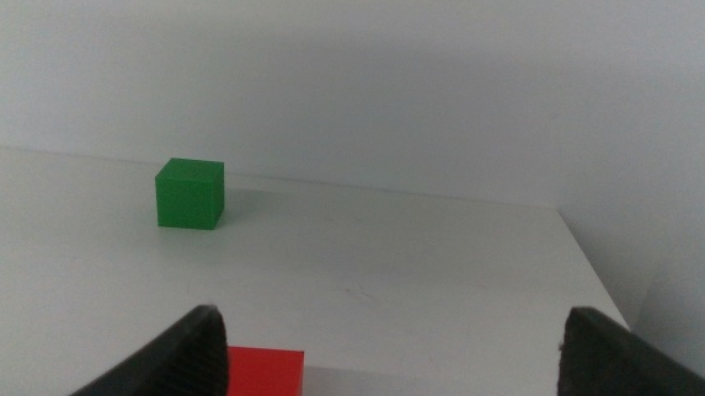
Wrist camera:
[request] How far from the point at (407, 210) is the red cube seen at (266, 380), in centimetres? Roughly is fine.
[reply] 34
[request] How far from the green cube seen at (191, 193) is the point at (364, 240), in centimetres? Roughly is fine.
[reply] 17
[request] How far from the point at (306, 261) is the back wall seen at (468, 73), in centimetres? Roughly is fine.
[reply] 28
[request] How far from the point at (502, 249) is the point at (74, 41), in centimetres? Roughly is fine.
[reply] 51
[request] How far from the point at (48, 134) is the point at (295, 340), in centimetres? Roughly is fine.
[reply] 46
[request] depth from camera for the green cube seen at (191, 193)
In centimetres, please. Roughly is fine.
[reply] 52
